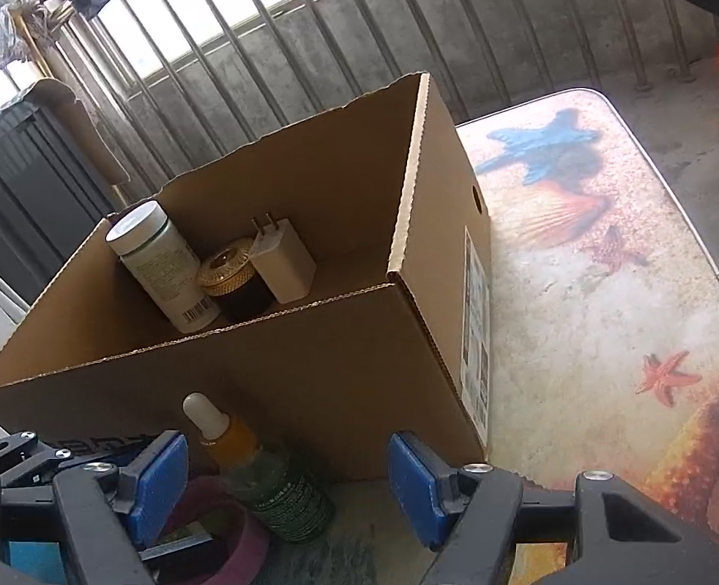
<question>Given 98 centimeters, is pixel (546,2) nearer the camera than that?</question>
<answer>No.</answer>
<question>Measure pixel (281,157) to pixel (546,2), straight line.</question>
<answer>Approximately 133.0 centimeters.</answer>
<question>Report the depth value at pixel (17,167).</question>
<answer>Approximately 110.1 centimeters.</answer>
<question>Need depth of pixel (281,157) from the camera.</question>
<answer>Approximately 38.2 centimeters.</answer>
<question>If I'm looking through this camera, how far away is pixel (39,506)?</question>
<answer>Approximately 7.2 centimeters.</answer>
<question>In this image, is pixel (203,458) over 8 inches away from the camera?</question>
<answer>Yes.</answer>
